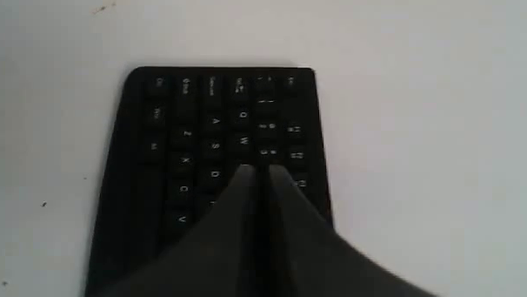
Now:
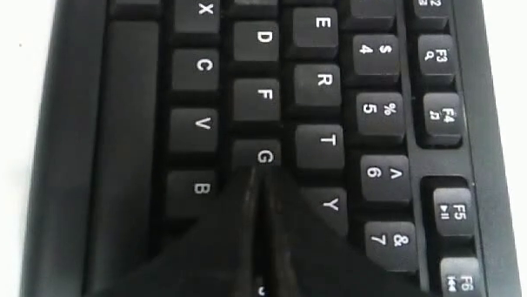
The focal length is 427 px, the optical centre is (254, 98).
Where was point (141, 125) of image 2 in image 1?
[151, 220]
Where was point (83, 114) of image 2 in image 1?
[122, 214]
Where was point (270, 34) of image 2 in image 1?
[217, 172]
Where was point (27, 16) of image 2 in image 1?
[91, 163]
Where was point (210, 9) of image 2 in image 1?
[188, 160]
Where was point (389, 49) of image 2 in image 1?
hidden
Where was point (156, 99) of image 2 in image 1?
[159, 206]
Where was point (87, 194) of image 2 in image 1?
[122, 256]
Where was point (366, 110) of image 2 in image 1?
hidden
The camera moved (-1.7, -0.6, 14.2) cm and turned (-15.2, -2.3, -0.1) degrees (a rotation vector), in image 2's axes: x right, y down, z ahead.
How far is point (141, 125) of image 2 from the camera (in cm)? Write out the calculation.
Same point in image 1: (151, 220)
Lens distortion: small
Corrected for the turn = (151, 220) rotated by (15.2, 2.3, 0.1) degrees = (173, 103)
Shift in x = 173 − 141 = 32 px
Pixels from centre = 173 − 254 = -81 px
Depth = (focal length × move right − pixels from centre × move ahead) ÷ shift = (427 × (-1.7) − (-81) × 14.2) ÷ 32 = (-725.9 − (-1150.2)) ÷ 32 = 424.3 ÷ 32 = 13.3 cm
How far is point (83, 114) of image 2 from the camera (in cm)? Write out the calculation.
Same point in image 1: (122, 214)
Lens distortion: small
Corrected for the turn = (122, 214) rotated by (15.2, 2.3, 0.1) degrees = (145, 97)
Shift in x = 145 − 83 = 62 px
Pixels from centre = 145 − 254 = -109 px
Depth = (focal length × move right − pixels from centre × move ahead) ÷ shift = (427 × (-1.7) − (-109) × 14.2) ÷ 62 = (-725.9 − (-1547.8)) ÷ 62 = 821.9 ÷ 62 = 13.3 cm
